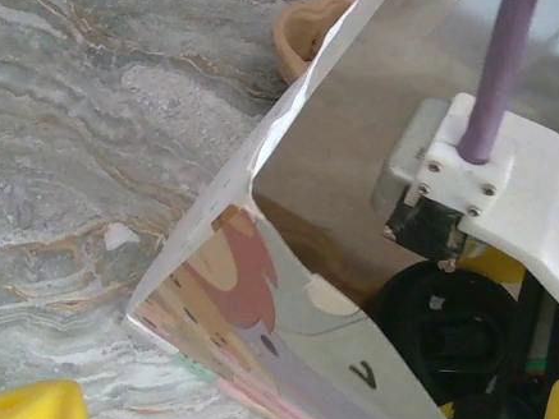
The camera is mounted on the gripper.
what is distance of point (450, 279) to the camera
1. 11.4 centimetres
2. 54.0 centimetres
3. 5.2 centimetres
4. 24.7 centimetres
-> 4
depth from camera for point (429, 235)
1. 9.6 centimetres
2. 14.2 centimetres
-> 2
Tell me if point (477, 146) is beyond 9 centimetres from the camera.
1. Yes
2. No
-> 1
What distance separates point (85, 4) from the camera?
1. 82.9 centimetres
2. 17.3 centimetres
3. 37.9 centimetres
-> 3
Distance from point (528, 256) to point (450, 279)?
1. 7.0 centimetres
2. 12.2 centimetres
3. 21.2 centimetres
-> 2
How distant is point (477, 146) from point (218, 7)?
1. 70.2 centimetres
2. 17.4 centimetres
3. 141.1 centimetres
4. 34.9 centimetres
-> 4
